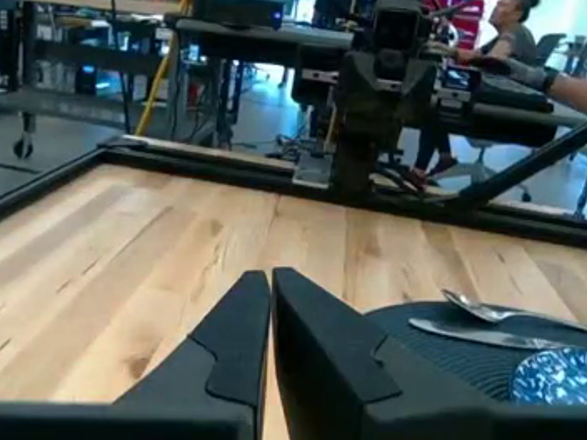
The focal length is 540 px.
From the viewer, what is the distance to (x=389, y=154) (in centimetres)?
79.3

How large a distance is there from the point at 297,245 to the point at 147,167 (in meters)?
0.294

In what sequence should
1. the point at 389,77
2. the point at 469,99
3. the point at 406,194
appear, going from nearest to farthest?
the point at 389,77
the point at 406,194
the point at 469,99

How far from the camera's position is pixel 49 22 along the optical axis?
10.453 ft

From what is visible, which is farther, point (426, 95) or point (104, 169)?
point (104, 169)

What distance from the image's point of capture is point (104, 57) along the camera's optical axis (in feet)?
10.248

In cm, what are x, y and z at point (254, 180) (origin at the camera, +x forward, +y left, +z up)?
(77.3, 5.8, 5.6)

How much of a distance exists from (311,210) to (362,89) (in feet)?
0.652

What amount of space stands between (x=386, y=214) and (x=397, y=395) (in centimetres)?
71.4

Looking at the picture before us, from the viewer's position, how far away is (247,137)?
3.854 m

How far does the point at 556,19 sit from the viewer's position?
4.745 meters

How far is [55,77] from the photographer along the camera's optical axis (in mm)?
3538

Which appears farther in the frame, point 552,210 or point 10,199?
point 552,210

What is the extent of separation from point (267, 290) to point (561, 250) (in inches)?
28.95

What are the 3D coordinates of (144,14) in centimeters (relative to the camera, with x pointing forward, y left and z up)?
(226.8, 65.3, 90.2)

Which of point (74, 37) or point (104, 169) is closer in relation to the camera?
point (104, 169)

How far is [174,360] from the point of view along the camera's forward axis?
6.7 centimetres

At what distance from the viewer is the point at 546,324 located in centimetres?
52.5

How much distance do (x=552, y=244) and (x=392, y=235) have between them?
0.226 metres

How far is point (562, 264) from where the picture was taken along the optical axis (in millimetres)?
699

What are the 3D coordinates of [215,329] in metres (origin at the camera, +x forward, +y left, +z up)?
(0.076, 0.011, -0.015)

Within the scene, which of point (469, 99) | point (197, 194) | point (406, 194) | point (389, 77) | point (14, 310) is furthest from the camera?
point (469, 99)

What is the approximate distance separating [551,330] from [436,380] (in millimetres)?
503
